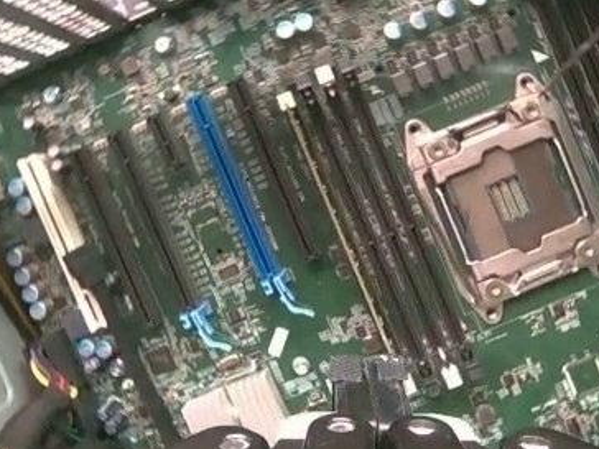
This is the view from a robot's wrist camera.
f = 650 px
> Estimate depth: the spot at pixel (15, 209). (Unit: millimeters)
319 mm.
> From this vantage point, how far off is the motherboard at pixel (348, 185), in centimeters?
30.4 cm.
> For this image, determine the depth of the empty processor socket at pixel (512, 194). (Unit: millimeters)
303 mm.
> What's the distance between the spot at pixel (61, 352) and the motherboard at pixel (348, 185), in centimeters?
15.6 cm.
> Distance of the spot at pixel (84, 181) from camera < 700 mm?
Yes.
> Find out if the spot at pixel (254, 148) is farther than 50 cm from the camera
No.
